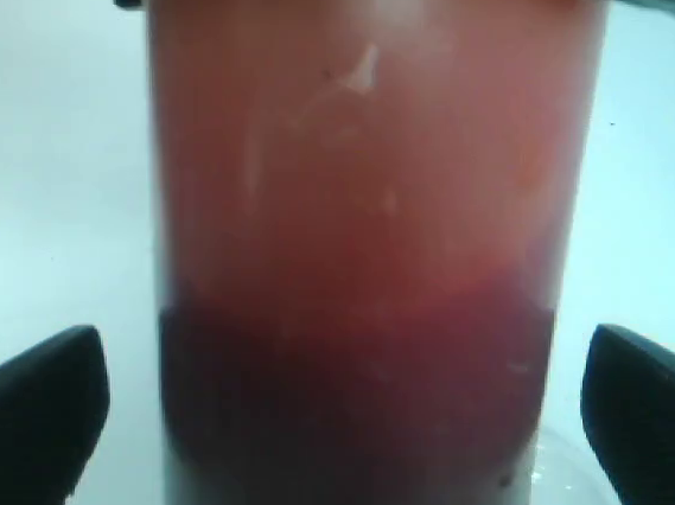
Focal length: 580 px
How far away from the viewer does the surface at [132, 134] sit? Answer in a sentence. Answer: Relative to the camera, the surface at [132, 134] sits at a depth of 16.6 inches.
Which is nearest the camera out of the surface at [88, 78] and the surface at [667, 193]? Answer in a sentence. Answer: In the depth comparison of the surface at [88, 78] and the surface at [667, 193], the closer one is the surface at [667, 193].
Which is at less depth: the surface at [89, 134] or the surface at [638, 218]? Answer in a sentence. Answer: Of the surface at [89, 134] and the surface at [638, 218], nearest the camera position is the surface at [638, 218].
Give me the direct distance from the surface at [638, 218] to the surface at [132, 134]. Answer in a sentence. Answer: As the crow flies, the surface at [638, 218] to the surface at [132, 134] is 13.4 inches.
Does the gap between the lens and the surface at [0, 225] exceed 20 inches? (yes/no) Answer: No.
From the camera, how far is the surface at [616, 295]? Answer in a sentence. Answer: In this image, the depth of the surface at [616, 295] is roughly 12.0 inches.
